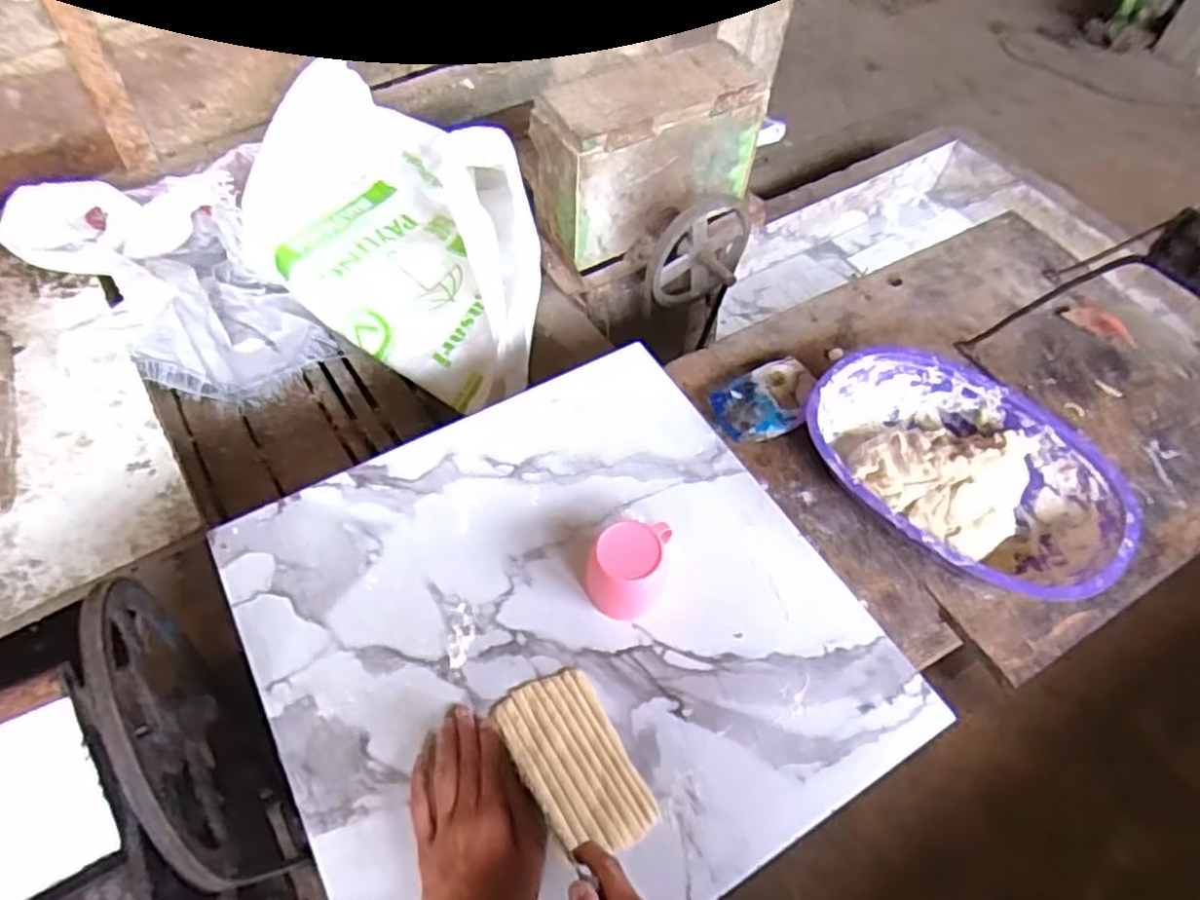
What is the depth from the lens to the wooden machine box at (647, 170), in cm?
114.2
